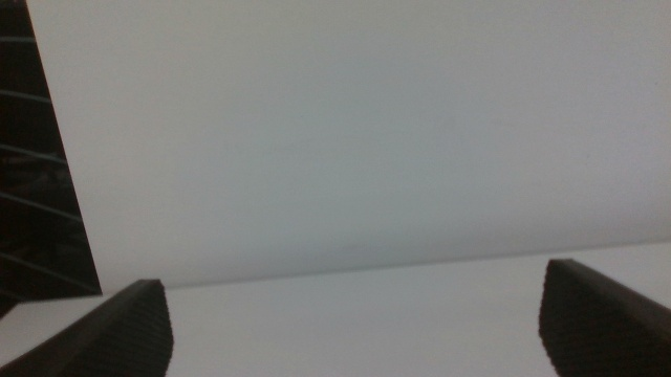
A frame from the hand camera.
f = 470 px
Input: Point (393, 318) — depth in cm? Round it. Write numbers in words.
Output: fifty-one centimetres
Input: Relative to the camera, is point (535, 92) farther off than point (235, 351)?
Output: yes
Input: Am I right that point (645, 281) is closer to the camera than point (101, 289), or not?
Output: yes
